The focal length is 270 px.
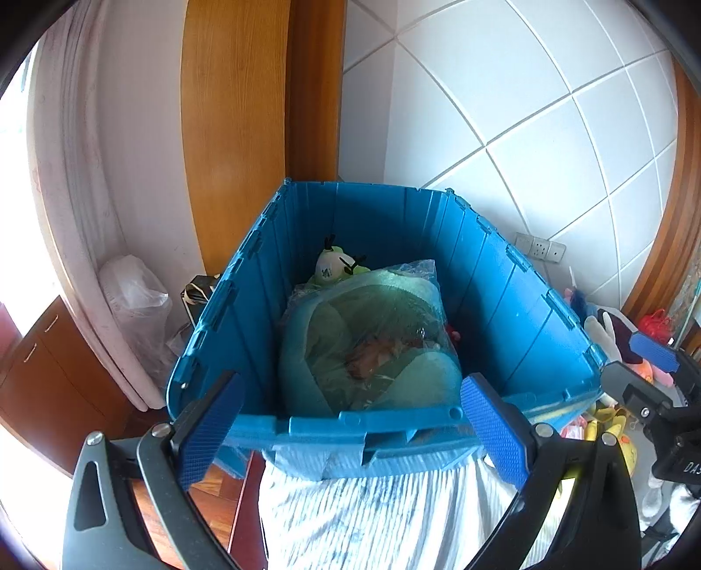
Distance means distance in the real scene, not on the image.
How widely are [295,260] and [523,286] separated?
441mm

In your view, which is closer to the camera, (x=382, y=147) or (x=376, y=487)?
(x=376, y=487)

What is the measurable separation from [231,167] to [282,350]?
1.674 ft

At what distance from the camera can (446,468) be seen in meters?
0.361

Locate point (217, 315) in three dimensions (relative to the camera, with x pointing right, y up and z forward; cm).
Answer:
(-11.8, -1.7, 22.0)

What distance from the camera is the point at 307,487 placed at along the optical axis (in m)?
0.348

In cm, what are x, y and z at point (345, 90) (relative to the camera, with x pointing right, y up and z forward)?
(-1.2, 56.4, 58.2)

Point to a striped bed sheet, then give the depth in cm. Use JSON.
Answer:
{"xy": [394, 518], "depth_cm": 31.2}

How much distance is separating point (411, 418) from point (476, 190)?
0.776m

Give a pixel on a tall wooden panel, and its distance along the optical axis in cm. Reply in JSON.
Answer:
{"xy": [237, 132], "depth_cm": 53.3}

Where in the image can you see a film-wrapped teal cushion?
[368,342]

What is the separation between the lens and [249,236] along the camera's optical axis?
33.5 centimetres

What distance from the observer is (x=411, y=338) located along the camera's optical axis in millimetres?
335

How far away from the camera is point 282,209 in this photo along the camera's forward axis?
0.469 metres

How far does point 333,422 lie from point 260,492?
0.323 meters

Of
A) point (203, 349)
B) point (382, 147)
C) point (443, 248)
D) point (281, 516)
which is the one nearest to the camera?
point (203, 349)

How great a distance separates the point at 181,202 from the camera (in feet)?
2.686

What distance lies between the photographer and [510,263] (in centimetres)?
36.1

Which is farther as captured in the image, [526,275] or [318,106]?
[318,106]

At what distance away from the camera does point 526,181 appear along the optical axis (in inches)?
26.56
